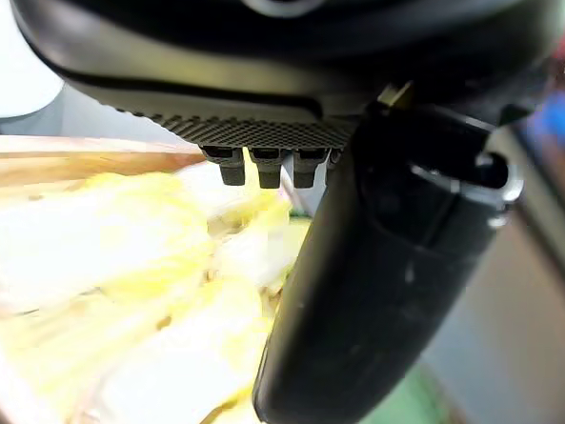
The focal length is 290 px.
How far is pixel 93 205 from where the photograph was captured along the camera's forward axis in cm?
24.4

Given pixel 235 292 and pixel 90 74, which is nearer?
pixel 90 74

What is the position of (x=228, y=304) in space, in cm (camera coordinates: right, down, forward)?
(-5.3, 9.1, 28.6)

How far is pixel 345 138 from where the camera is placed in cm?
7.5

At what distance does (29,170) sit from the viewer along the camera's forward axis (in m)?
0.244

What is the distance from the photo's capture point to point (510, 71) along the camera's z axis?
0.046m

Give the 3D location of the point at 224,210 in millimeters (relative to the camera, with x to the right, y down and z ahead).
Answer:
(-79, -3, 397)

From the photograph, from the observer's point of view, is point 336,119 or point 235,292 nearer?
point 336,119

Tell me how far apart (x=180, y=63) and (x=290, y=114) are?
23 millimetres

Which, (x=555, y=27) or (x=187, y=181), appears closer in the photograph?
(x=555, y=27)

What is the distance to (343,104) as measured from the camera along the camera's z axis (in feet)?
0.190

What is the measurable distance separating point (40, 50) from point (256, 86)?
3.8cm

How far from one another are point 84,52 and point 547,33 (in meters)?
0.074

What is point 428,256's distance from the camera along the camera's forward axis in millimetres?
48

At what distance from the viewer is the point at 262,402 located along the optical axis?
7.9 centimetres

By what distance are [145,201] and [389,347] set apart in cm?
27.3

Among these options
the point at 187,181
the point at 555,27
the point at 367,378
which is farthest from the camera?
the point at 187,181

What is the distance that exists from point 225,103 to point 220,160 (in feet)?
0.259

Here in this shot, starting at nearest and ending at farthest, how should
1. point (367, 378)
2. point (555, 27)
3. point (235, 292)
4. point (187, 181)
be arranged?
point (555, 27)
point (367, 378)
point (235, 292)
point (187, 181)

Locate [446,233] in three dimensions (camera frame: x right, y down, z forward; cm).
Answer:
(2.7, 0.4, 4.6)

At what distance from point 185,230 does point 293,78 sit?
27.1 cm

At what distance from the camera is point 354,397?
68 millimetres

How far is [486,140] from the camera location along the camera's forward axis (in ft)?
0.166
